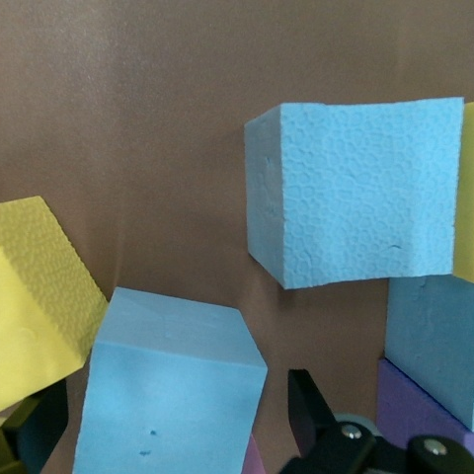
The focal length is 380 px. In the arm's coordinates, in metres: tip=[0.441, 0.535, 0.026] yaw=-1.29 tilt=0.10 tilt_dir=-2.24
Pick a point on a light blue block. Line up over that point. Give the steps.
Light blue block: at (177, 375)
Where the gripper would land: (177, 377)
Offset right in the picture ≈ 0.000 m
Offset up in the picture ≈ 0.021 m
Picture right, in the arm's axes = (cos(yaw), sin(yaw)) = (cos(-1.29), sin(-1.29)) = (0.277, -0.961)
Picture up, in the arm's axes = (-sin(yaw), cos(yaw)) = (0.961, 0.277)
Move = offset right * picture right + offset up * picture up = 0.000 * (0.277, -0.961) + 0.021 * (0.961, 0.277) = (0.020, 0.006) m
Target = tip + move = (0.441, 0.535) + (0.020, 0.006) = (0.461, 0.541) m
Distance to move = sqrt(0.020^2 + 0.006^2) = 0.021 m
Lined up already (within 0.02 m)? 0.021 >= 0.02, so no
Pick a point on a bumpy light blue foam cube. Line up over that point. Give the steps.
Bumpy light blue foam cube: at (451, 326)
Where the gripper would land: (177, 377)
Offset right in the picture ≈ 0.110 m
Offset up in the picture ≈ 0.025 m
Picture right, in the arm's axes = (cos(yaw), sin(yaw)) = (cos(-1.29), sin(-1.29)) = (0.277, -0.961)
Picture up, in the arm's axes = (-sin(yaw), cos(yaw)) = (0.961, 0.277)
Move = offset right * picture right + offset up * picture up = 0.110 * (0.277, -0.961) + 0.025 * (0.961, 0.277) = (0.054, -0.099) m
Target = tip + move = (0.441, 0.535) + (0.054, -0.099) = (0.495, 0.436) m
Distance to move = sqrt(0.054^2 + (-0.099)^2) = 0.113 m
Lined up already (within 0.02 m)? 0.113 >= 0.02, so no
